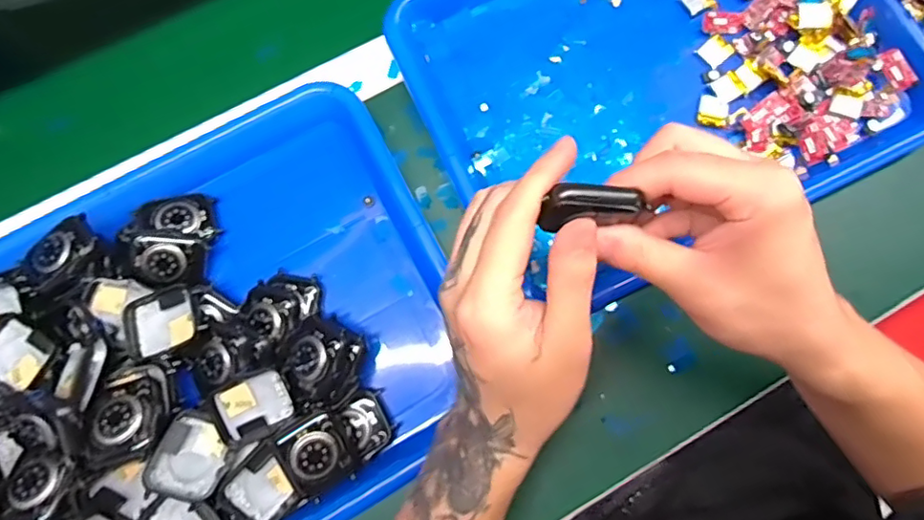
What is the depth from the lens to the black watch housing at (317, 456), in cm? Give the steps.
Edge pixels: (290, 479), (351, 442)
Physical size parallel to the image plane ≈ 4.0 cm
Size in pixels = √((351 - 290)² + (479 - 442)²) = 71 px
Focal length ≈ 560 px
Distance from the camera = focal length · physical size / size in pixels = 560 · 4.0 / 71 = 31.5 cm
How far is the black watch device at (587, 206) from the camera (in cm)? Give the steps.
Edge pixels: (536, 221), (652, 208)
Physical size parallel to the image plane ≈ 5.0 cm
Size in pixels = √((652 - 536)² + (221 - 208)²) = 117 px
Distance from the camera = focal length · physical size / size in pixels = 560 · 5.0 / 117 = 23.9 cm
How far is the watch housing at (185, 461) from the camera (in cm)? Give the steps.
Edge pixels: (206, 415), (158, 495)
Physical size parallel to the image plane ≈ 5.1 cm
Size in pixels = √((206 - 158)² + (495 - 415)²) = 93 px
Distance from the camera = focal length · physical size / size in pixels = 560 · 5.1 / 93 = 30.7 cm
